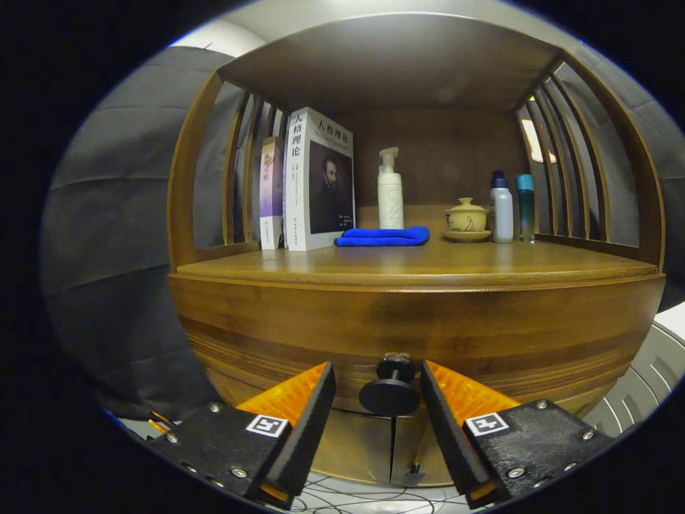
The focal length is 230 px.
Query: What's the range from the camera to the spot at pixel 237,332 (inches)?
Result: about 8.0in
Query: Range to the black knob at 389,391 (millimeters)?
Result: about 109mm
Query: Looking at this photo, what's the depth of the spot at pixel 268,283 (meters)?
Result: about 0.185m
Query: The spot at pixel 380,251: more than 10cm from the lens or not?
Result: yes
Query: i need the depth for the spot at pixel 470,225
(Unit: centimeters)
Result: about 32.9cm
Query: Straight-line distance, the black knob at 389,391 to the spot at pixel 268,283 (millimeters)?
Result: about 130mm
